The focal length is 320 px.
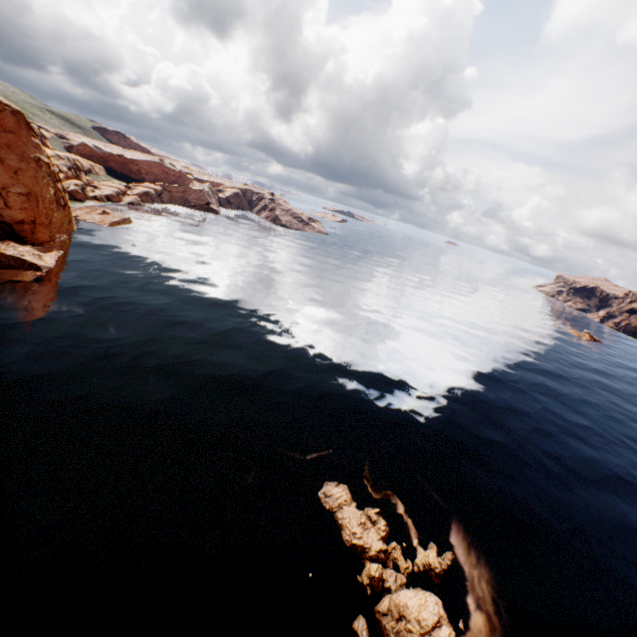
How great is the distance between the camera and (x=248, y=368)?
3541 centimetres

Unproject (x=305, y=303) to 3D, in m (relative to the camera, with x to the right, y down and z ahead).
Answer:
(-2.49, -2.86, 59.09)

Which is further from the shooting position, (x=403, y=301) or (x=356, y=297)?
(x=403, y=301)

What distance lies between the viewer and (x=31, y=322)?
1281 inches

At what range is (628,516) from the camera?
99.7ft

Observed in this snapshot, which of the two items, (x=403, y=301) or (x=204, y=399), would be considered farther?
(x=403, y=301)

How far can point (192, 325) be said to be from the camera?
133 ft

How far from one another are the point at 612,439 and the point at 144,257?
7836 cm

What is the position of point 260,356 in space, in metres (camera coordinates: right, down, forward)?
(-7.01, 4.61, 38.34)

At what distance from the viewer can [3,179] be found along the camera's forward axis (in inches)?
1750

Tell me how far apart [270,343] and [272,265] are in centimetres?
3846

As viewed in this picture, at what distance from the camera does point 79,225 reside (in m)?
64.6

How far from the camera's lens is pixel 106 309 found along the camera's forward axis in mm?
38844

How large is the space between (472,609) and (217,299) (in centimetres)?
4483

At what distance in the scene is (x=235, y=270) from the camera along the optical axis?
65.6 m

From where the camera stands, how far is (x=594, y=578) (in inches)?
920

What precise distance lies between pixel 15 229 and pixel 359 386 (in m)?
54.2

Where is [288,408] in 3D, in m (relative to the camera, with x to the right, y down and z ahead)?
(-2.98, 8.84, 31.25)

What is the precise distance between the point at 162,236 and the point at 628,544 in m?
86.7

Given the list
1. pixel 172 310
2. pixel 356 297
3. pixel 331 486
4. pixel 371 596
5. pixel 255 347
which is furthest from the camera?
pixel 356 297

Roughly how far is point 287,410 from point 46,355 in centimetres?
2244

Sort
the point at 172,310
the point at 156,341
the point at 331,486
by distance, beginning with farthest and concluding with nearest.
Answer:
1. the point at 172,310
2. the point at 156,341
3. the point at 331,486

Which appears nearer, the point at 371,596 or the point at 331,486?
the point at 371,596
